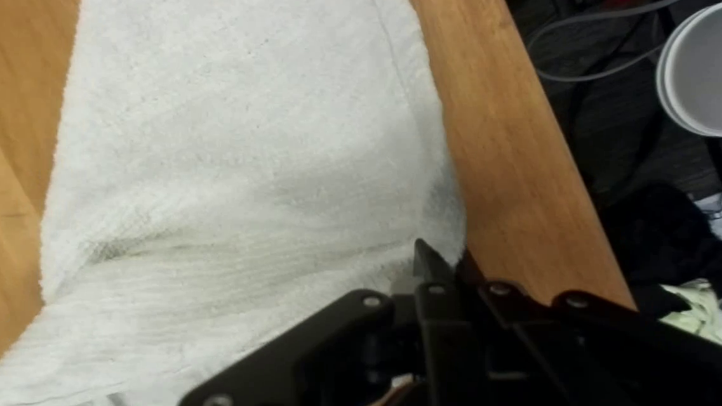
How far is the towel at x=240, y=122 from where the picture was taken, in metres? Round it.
0.25 metres
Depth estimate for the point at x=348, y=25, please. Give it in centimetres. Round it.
25 centimetres
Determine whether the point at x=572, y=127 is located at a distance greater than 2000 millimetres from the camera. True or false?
false
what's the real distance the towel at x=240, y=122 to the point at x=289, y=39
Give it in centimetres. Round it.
5 centimetres
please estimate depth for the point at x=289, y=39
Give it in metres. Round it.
0.25 metres
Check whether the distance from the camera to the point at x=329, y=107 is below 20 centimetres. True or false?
false
